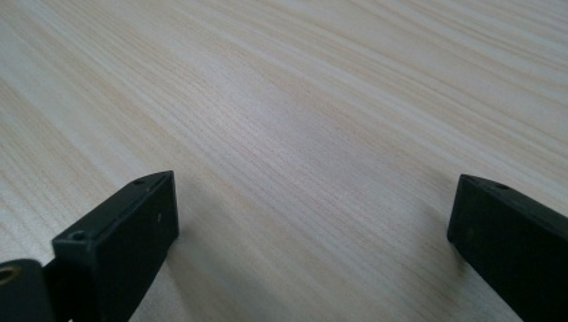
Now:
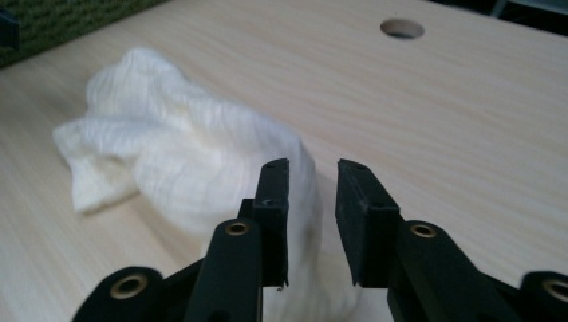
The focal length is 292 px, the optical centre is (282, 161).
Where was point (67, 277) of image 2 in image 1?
[66, 55]
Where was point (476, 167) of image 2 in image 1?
out of view
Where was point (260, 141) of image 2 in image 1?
out of view
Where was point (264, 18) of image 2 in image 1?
out of view
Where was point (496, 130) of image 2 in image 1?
out of view
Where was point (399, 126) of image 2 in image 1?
out of view
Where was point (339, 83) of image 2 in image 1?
out of view
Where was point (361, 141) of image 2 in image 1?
out of view
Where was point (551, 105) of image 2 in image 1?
out of view
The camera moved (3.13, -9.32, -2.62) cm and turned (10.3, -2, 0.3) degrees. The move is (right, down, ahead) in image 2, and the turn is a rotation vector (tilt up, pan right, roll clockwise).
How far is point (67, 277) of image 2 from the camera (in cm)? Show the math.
Same point in image 1: (66, 55)
Lens distortion: small
Corrected for the turn = (66, 55) rotated by (-10.3, 2, -0.3) degrees = (90, 114)
Parallax in y = 114 - 277 = -163 px
Pixels from centre = 114 - 161 = -47 px
Depth = (focal length · move down - pixels from centre · move ahead) / parallax = (292 · (-9.32) - (-47) · (-2.62)) / (-163) = (-2721.44 - 123.14) / (-163) = -2844.58 / (-163) = 17.5 cm
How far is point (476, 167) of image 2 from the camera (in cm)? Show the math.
Same point in image 1: out of view, so can't triangulate
Estimated depth ≈ 21.0 cm
